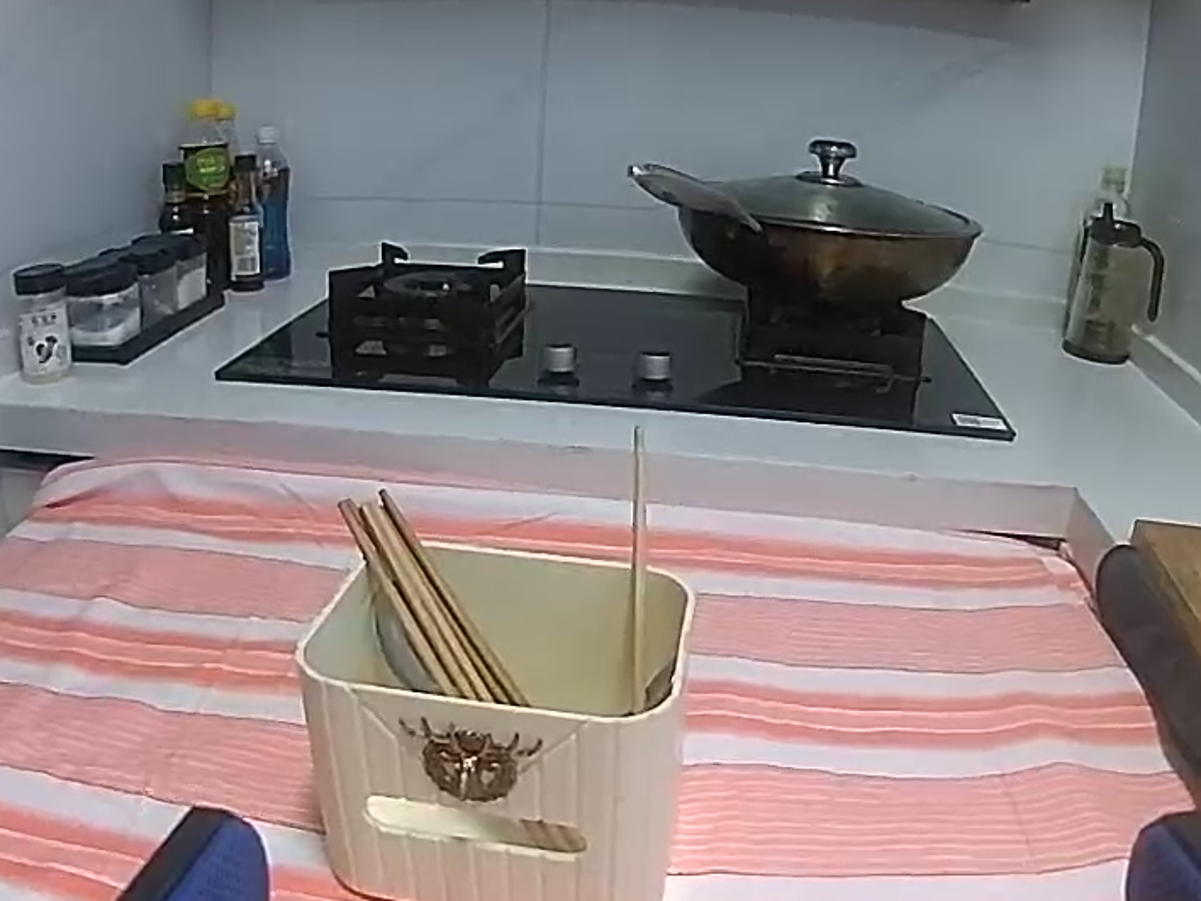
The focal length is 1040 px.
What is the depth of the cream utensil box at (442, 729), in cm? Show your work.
Real size ~ 15.7 cm
Edges: (305, 715), (681, 755)
Size in pixels = sqrt((681 - 305)**2 + (755 - 715)**2) = 378 px
Distance = focal length * real size / size in pixels = 1040 * 15.7 / 378 = 43.2 cm
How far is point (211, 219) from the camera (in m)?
1.184
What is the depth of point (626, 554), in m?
0.764
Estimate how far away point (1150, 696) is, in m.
0.622
